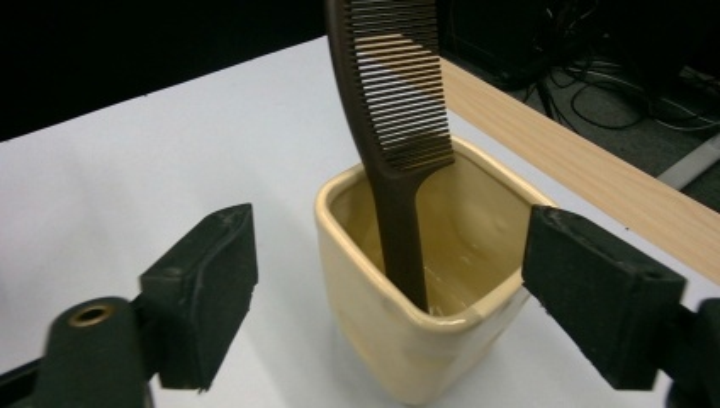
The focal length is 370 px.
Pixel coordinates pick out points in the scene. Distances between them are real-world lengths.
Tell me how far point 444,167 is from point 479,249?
0.161ft

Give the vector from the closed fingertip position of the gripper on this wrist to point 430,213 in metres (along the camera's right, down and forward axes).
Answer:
(0.031, -0.001, 0.097)

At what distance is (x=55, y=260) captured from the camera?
265 millimetres

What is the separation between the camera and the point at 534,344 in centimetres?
21.9

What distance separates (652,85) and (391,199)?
1577mm

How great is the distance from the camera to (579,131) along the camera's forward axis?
4.427ft

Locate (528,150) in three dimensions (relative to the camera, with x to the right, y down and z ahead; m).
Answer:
(0.165, -0.051, 0.358)

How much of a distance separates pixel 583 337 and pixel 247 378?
189 millimetres

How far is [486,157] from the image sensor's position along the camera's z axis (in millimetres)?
166

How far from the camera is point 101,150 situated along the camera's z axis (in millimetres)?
343

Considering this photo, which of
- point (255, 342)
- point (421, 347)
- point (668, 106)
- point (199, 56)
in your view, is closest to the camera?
point (421, 347)

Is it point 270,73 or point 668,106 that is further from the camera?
point 668,106

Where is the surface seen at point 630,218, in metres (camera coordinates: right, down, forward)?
(0.225, 0.013, 0.304)

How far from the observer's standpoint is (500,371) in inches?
8.26

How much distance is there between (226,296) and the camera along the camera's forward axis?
7.5cm

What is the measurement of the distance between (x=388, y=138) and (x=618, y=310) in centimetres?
10.9

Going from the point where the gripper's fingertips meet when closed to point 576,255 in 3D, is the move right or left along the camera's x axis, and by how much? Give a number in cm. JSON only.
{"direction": "right", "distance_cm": 3.6}

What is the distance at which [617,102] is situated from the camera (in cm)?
145.8

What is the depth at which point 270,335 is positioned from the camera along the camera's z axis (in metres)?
0.227

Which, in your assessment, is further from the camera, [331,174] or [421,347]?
[331,174]

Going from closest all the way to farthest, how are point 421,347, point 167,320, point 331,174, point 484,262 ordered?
point 167,320 < point 421,347 < point 484,262 < point 331,174

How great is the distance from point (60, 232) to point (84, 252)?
0.110ft

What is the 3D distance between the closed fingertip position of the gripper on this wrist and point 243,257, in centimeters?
4.6

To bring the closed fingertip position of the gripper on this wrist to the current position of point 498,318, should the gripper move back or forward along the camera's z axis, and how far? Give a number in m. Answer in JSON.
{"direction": "forward", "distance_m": 0.023}

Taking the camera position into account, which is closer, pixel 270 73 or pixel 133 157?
pixel 133 157

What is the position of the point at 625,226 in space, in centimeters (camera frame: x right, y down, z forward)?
(20.0, 1.8, 27.5)

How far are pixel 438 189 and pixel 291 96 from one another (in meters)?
0.256
